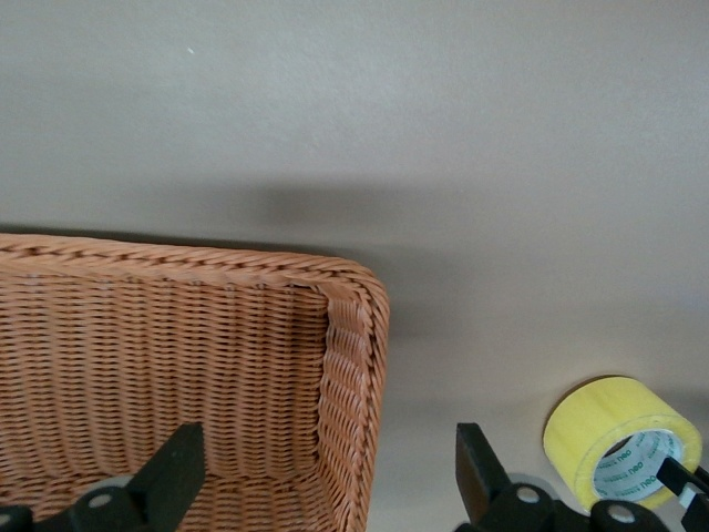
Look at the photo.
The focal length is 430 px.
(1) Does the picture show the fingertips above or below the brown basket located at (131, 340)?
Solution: Below
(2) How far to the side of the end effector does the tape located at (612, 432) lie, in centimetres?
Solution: right 20.8
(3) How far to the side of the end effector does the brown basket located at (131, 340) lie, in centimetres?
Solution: left 15.5
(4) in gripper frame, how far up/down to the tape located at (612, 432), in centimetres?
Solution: down 7.8
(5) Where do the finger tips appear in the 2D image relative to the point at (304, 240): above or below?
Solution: Below
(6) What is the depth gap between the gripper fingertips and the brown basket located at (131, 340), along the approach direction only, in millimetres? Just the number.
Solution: 146
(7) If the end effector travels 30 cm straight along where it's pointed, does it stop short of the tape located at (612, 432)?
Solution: No
